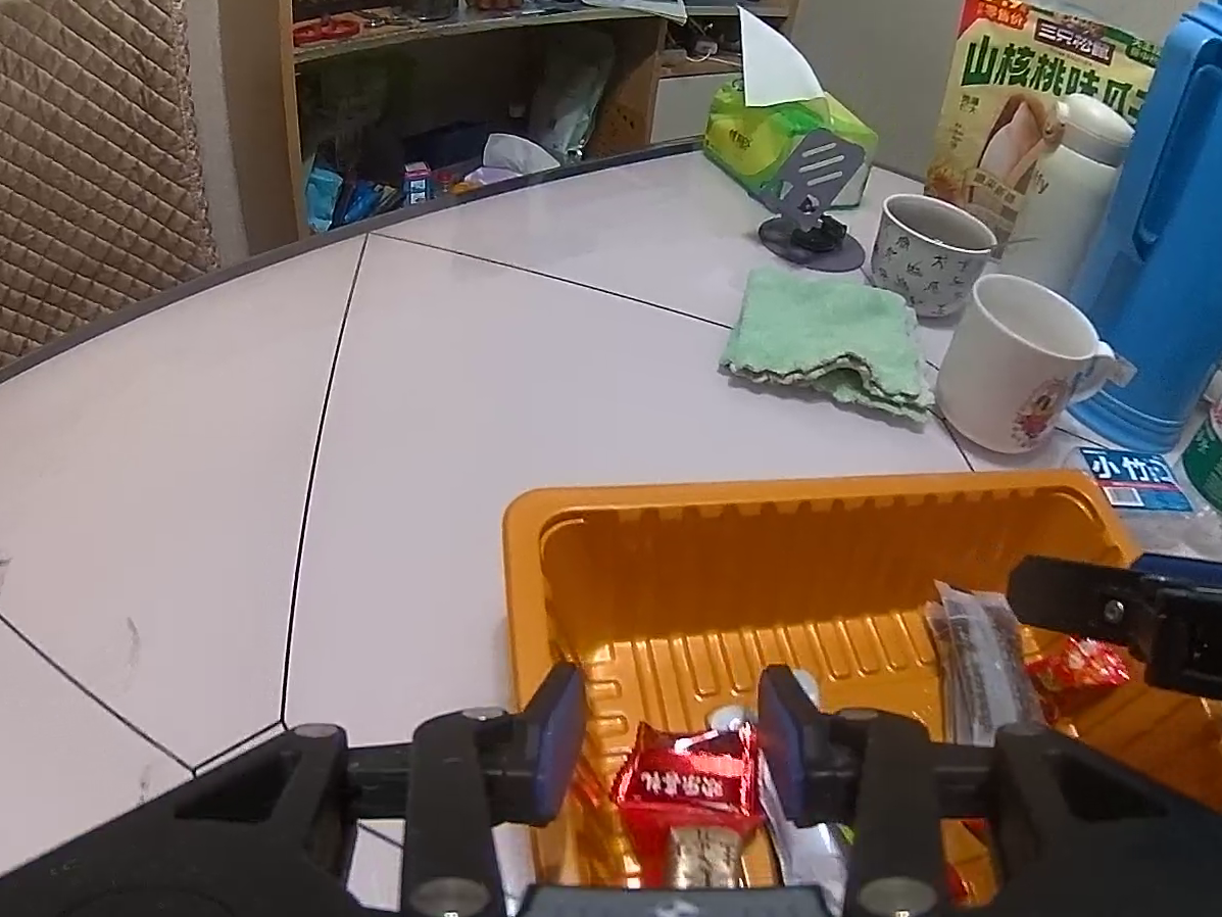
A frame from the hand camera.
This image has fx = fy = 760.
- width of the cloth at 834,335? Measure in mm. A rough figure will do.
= 115
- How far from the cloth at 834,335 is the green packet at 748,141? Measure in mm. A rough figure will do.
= 272
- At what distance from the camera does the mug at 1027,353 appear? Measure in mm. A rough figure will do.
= 373
